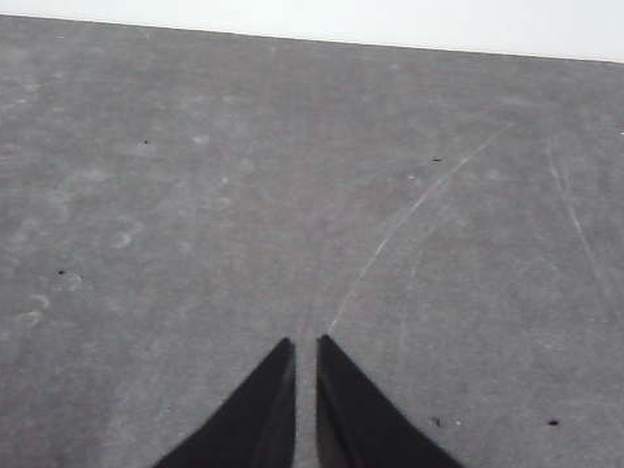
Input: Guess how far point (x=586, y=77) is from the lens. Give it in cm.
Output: About 68.1 cm
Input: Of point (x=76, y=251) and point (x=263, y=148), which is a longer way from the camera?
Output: Point (x=263, y=148)
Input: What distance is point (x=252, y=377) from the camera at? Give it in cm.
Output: About 10.3 cm
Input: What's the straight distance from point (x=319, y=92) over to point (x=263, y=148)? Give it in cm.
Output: About 13.5 cm
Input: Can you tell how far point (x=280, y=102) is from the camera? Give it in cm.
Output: About 53.3 cm
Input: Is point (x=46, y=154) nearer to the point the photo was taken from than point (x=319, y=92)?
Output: Yes
